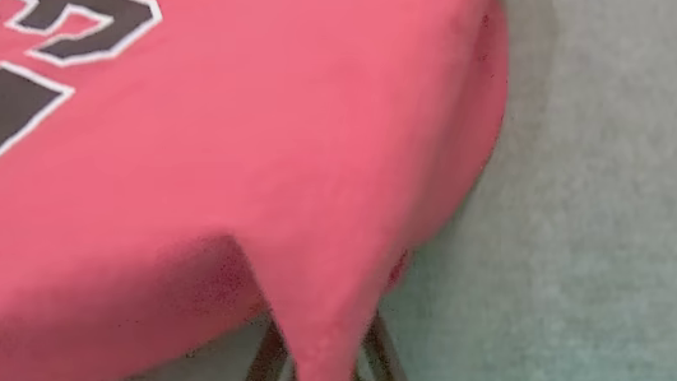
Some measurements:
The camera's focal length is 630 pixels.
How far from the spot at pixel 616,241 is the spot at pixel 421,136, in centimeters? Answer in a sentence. The spot at pixel 616,241 lies at a distance from the spot at pixel 421,136 of about 4.4 centimeters.
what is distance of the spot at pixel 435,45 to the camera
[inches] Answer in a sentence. The estimated depth of the spot at pixel 435,45 from the camera is 5.4 inches.
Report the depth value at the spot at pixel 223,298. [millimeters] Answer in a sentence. Relative to the camera, the spot at pixel 223,298 sits at a depth of 108 millimeters.
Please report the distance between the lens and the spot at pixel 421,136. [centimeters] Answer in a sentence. Measured from the camera, the spot at pixel 421,136 is 11.7 centimeters away.
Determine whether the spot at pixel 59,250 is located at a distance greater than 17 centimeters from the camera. No
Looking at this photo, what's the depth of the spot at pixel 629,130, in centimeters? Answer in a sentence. The camera is separated from the spot at pixel 629,130 by 14.5 centimeters.
